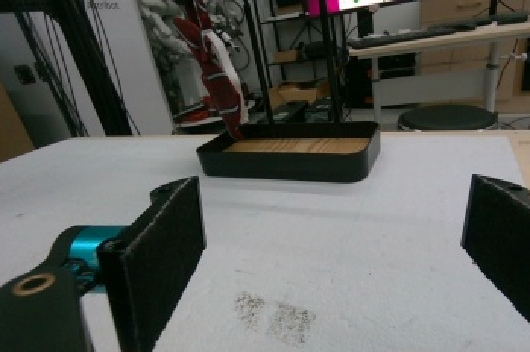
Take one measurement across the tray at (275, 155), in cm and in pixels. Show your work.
Real span ≈ 19.7 cm
Edges: (198, 151), (378, 151)
Apparent span = 378 - 198 = 180 px
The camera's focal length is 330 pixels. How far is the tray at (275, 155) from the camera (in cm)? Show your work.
Distance = focal length · real span / apparent span = 330 · 19.7 / 180 = 36.1 cm
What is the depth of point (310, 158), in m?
0.32
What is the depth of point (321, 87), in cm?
265.4
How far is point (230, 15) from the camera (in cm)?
293.1
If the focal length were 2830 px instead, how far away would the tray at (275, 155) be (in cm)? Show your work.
Distance = focal length · real span / apparent span = 2830 · 19.7 / 180 = 309.7 cm
